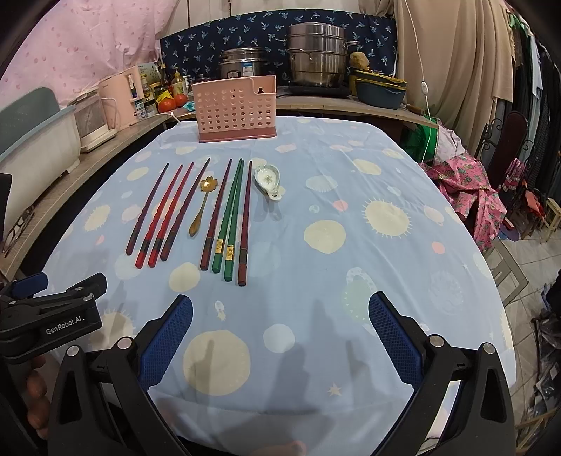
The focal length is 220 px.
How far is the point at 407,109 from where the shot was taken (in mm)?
773

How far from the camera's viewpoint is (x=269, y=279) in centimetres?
19.6

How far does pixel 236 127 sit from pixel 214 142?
0.206ft

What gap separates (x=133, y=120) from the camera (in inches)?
24.35

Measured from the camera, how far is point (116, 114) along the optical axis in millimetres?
543

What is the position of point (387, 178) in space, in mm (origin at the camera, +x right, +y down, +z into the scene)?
(176, -96, 326)

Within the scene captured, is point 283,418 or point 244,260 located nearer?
point 283,418

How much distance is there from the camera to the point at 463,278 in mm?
182

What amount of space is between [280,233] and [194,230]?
0.328 ft

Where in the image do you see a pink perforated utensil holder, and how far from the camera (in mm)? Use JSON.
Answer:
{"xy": [236, 109], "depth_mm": 408}

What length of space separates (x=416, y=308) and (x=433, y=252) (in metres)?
0.09

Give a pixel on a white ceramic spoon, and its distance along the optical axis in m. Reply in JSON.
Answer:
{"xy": [268, 178], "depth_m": 0.316}

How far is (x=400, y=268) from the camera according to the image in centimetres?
19.9

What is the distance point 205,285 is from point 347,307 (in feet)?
0.43

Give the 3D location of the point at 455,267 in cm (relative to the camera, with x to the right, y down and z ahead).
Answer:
(20.4, 3.7, 19.4)

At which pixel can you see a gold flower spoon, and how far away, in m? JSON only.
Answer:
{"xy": [203, 203], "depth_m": 0.282}

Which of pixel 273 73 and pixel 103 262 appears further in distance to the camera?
pixel 273 73

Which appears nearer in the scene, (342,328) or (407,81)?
(342,328)

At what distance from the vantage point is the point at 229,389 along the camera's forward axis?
0.12 m

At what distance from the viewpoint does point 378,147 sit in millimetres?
428
